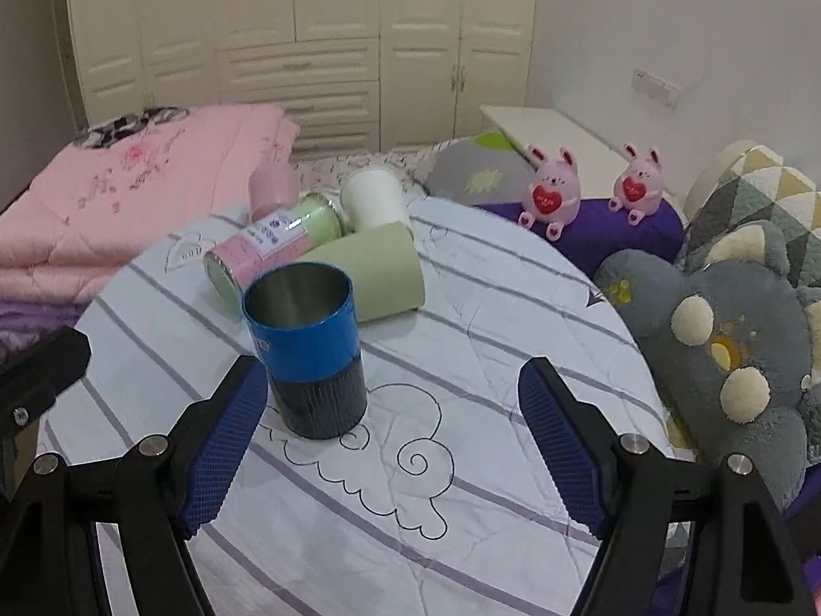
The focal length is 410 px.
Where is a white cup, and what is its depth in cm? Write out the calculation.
Position in the image: (375, 197)
Edges: (340, 200), (403, 194)
Size in pixels = sqrt((403 - 340)**2 + (200 - 194)**2) = 63 px
True size ~ 6.6 cm
Distance = focal length * true size / size in pixels = 410 * 6.6 / 63 = 43.0 cm
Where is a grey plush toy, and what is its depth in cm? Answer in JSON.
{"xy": [735, 333], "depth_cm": 50.1}
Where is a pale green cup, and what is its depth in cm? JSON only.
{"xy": [375, 271], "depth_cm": 32.0}
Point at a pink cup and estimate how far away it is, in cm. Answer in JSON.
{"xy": [272, 189], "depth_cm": 43.7}
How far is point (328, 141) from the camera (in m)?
2.00
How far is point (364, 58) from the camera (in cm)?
178.7
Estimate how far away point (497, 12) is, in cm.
172.3
